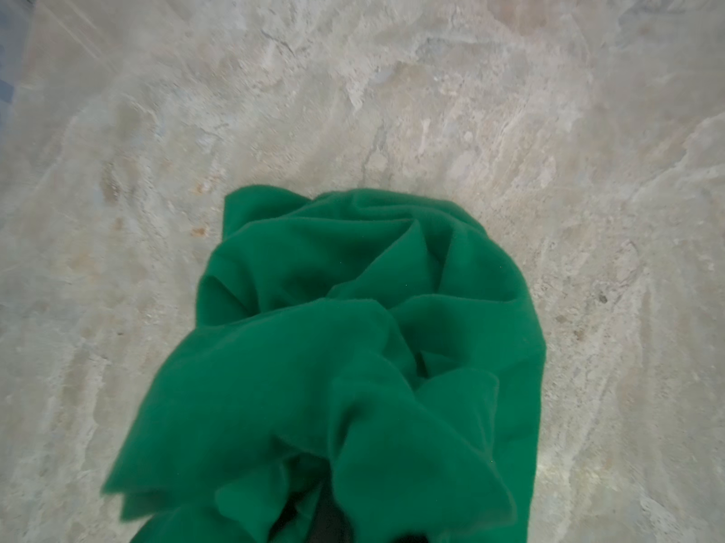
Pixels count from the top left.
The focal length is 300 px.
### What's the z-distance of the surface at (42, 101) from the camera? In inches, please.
around 8.6 in

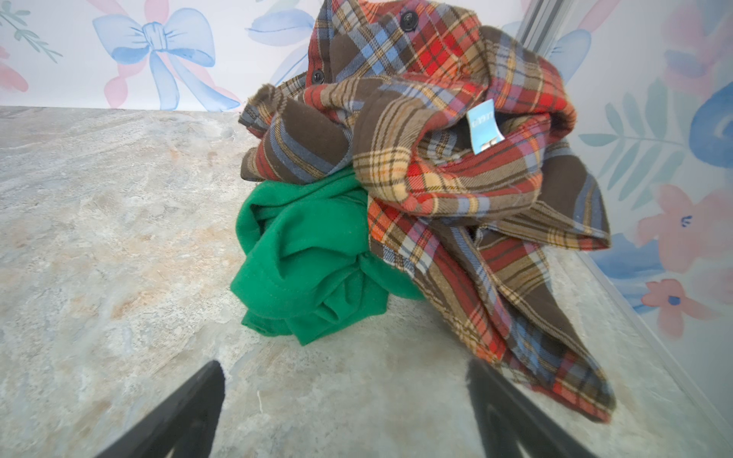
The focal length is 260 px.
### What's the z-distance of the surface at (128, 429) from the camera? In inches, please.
around 5.6 in

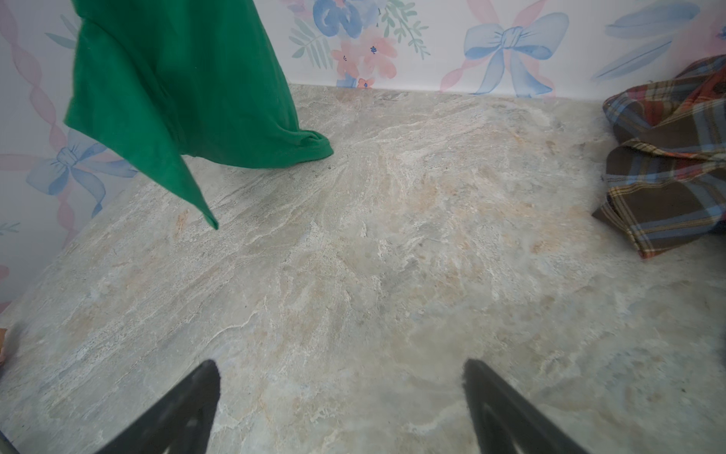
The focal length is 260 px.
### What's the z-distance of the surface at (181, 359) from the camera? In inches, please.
around 11.7 in

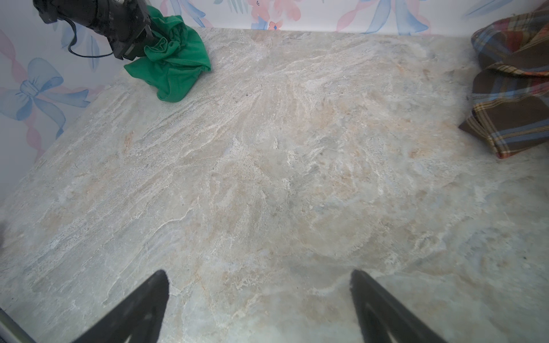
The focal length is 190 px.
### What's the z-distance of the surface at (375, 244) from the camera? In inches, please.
around 9.7 in

